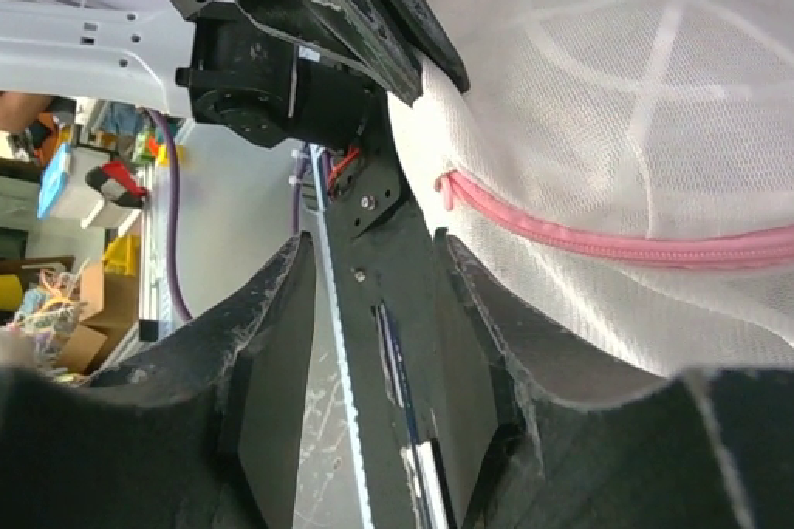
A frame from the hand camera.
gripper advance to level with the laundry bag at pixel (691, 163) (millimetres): 16
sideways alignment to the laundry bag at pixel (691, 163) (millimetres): right by 72
